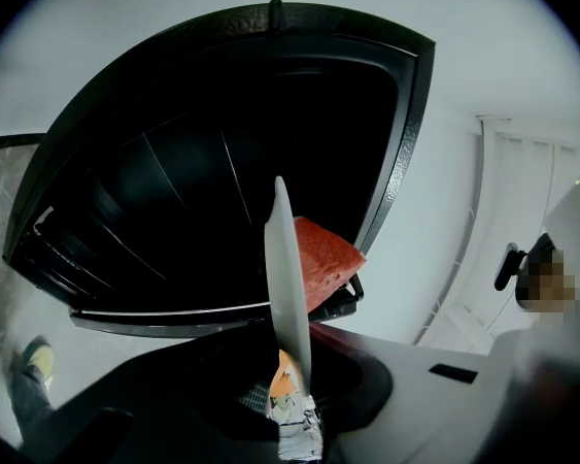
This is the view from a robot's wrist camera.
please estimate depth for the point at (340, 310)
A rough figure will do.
Maybe 10 inches.
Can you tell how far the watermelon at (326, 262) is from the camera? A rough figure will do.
The camera is 4 inches from the watermelon at (326, 262).
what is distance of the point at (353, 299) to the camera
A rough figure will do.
It's roughly 10 inches from the lens.
